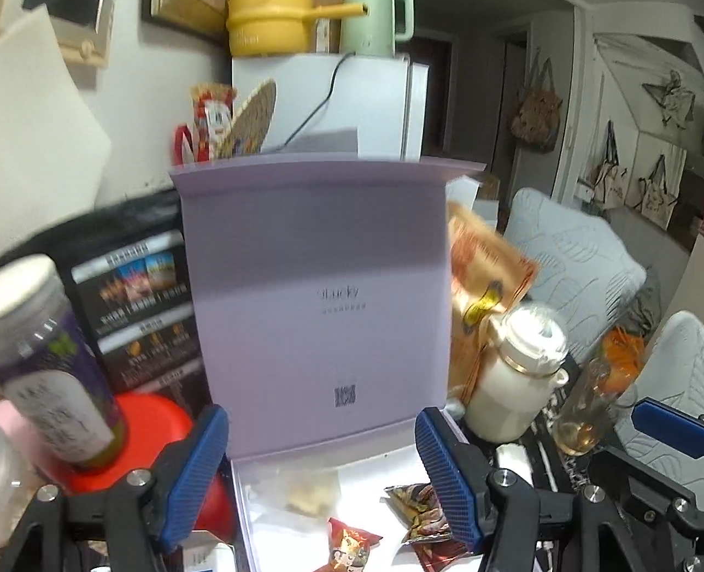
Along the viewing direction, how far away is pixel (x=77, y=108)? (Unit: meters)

0.254 m

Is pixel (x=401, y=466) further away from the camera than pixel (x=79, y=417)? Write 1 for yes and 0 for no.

1

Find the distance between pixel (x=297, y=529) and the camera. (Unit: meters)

0.247 m

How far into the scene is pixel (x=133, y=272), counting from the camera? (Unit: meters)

0.198 m

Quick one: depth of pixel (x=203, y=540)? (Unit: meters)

0.155 m

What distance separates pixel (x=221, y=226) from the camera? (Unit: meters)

0.228 m

